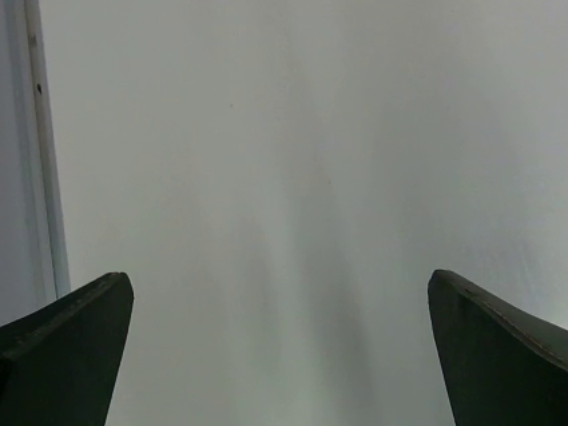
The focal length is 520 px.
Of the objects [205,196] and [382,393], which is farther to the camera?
[205,196]

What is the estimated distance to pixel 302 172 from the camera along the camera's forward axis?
0.939 feet

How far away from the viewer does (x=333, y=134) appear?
282 millimetres

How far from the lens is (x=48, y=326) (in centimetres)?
10.0

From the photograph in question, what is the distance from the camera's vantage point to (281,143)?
293mm

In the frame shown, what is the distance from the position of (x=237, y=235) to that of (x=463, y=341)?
18.8 centimetres

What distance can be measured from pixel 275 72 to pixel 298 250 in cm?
10.2

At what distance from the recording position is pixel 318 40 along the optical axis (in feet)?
0.954

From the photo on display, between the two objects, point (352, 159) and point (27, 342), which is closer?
point (27, 342)

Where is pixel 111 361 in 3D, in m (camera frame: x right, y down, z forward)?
(-0.044, 0.038, 0.132)

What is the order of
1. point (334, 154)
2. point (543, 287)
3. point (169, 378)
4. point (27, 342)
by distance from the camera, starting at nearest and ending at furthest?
point (27, 342) → point (543, 287) → point (334, 154) → point (169, 378)

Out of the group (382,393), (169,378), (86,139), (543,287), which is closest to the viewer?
(543,287)

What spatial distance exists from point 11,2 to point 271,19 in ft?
0.773

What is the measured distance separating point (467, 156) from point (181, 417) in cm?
21.2

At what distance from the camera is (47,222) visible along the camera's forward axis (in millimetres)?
373

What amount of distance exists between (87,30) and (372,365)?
0.931ft

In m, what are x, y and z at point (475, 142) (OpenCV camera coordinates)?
(0.093, -0.034, 0.255)

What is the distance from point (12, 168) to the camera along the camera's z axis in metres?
0.392

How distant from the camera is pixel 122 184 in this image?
0.329 meters

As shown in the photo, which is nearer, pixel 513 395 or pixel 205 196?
pixel 513 395

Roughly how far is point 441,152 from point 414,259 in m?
0.055

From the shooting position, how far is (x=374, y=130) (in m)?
0.274

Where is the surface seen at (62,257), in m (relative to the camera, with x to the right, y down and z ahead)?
(-0.153, 0.030, 0.355)
